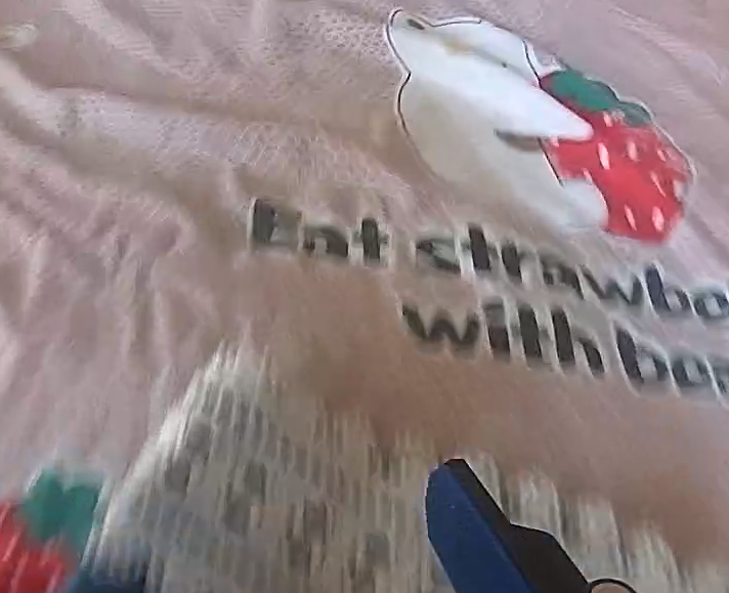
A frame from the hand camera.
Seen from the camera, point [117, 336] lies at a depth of 20 centimetres.
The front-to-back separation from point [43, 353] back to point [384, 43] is 10 centimetres.
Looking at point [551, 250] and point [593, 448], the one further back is point [551, 250].
